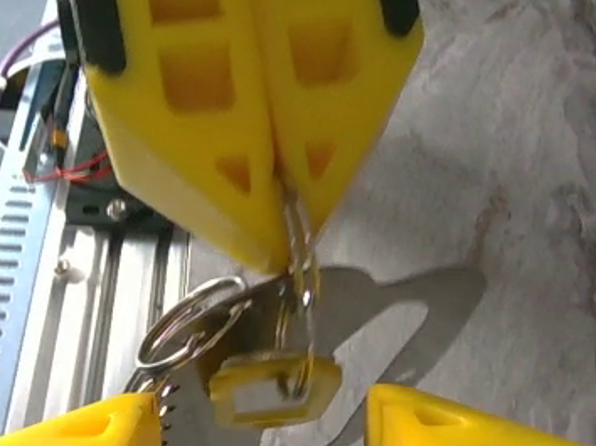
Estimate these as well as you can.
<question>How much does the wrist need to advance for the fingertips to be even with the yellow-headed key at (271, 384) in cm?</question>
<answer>1.4 cm</answer>
